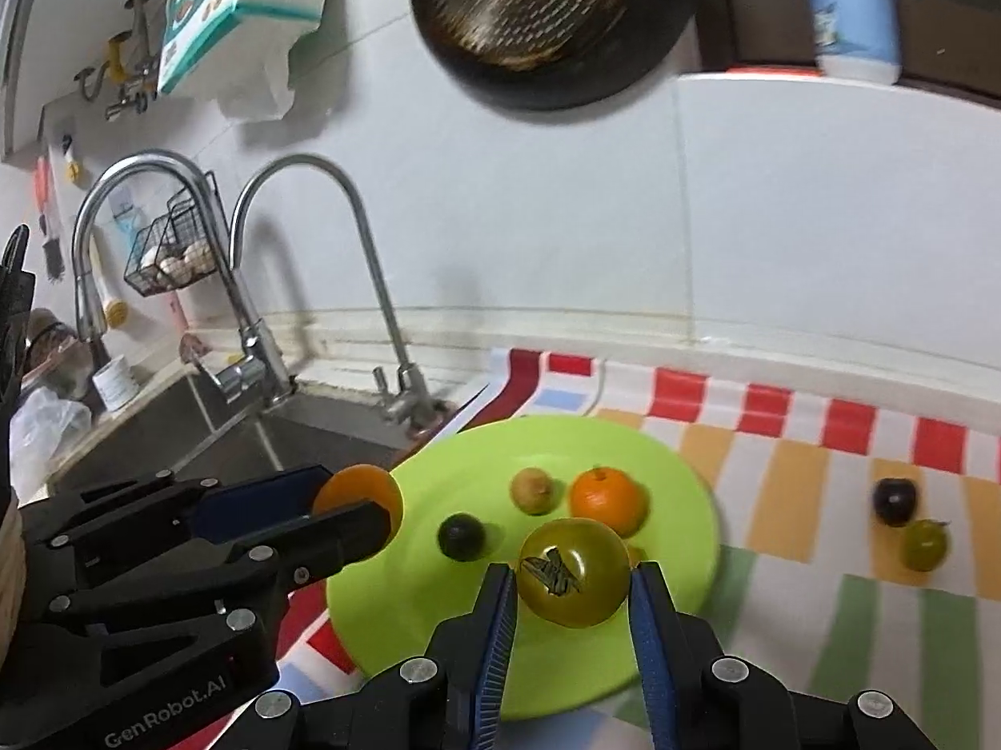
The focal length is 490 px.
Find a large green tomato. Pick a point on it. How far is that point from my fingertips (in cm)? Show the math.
Where the fingertips would meet: pixel (576, 581), depth ≈ 12.9 cm
Large green tomato: pixel (571, 568), depth ≈ 11.6 cm
Forward = object depth − fingertip depth = 11.6 − 12.9 = -1.3 cm
Right of the fingertips ≈ -0.1 cm
Down from the fingertips ≈ -0.7 cm
Distance = √(forward² + right² + down²) = √((-1.3)² + (-0.1)² + (-0.7)²) = 1.5 cm
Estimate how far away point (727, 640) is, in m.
0.215
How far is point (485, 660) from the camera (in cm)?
8.3
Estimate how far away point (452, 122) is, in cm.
34.2
